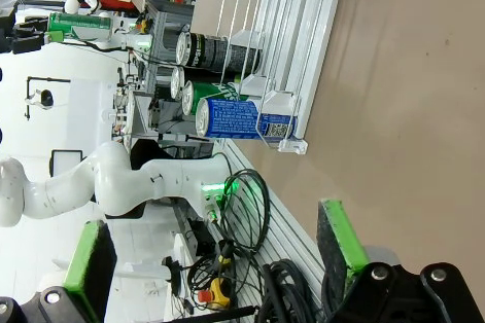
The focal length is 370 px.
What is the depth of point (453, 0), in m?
0.300
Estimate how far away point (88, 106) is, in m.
2.641
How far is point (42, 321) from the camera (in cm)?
8.2
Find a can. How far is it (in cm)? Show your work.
Pixel: (192, 94)
Opposite edges: (182, 98), (247, 98)
Size in pixels = 247 - 182 = 65 px
Actual size ≈ 9.9 cm
Distance = focal length * actual size / size in pixels = 370 * 9.9 / 65 = 56.4 cm
